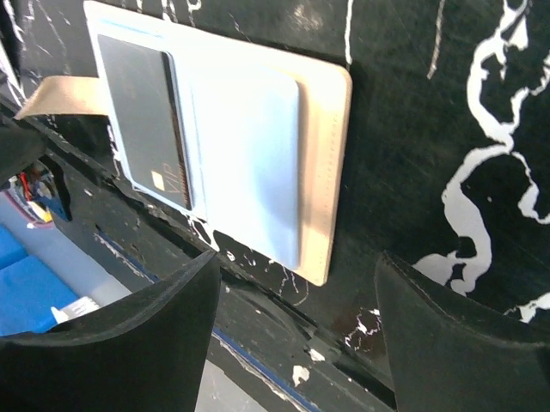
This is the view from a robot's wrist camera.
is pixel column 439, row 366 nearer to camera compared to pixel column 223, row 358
Yes
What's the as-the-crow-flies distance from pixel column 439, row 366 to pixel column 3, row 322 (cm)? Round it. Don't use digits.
Fifty-nine centimetres
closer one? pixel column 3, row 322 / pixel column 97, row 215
Pixel column 97, row 215
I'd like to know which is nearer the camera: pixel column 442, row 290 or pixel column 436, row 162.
Pixel column 442, row 290
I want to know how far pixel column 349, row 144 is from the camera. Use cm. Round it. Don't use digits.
Fourteen centimetres
